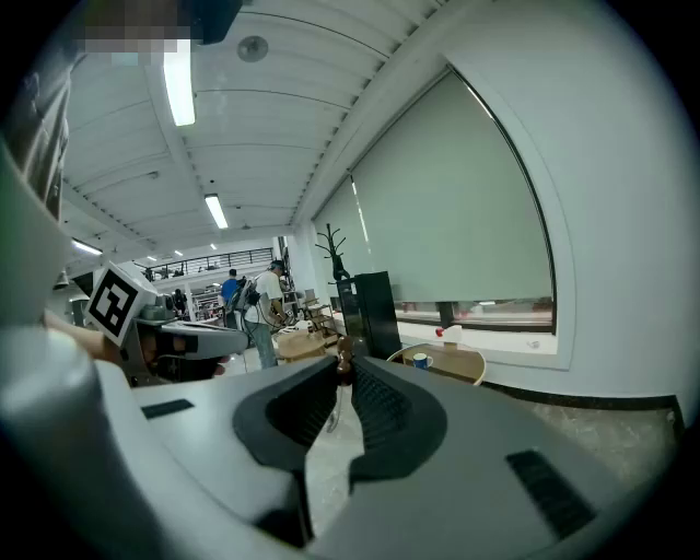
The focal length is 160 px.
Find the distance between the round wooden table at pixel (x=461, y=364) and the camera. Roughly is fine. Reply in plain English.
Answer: The round wooden table at pixel (x=461, y=364) sits 33 inches from the camera.
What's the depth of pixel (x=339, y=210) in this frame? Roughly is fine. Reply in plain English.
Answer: The estimated depth of pixel (x=339, y=210) from the camera is 111 inches.
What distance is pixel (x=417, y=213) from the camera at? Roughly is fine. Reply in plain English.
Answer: As far as I can tell, pixel (x=417, y=213) is 59 inches from the camera.
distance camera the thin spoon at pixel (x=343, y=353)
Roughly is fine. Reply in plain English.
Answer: The camera depth at the thin spoon at pixel (x=343, y=353) is 4 inches.
